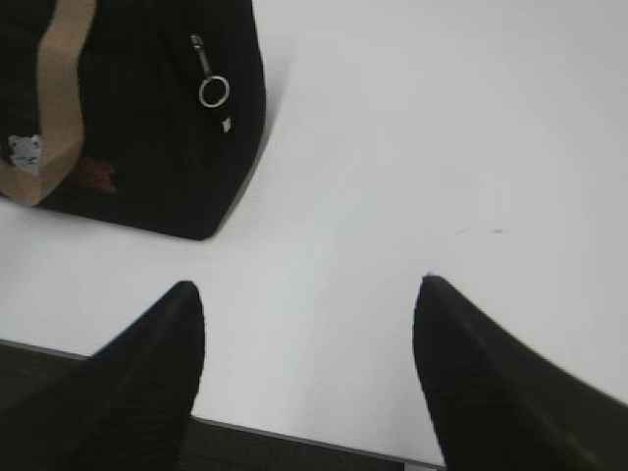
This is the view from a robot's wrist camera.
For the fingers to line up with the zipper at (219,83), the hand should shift 6.1 centimeters to the left.
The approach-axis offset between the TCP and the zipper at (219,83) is 25.9 centimeters.
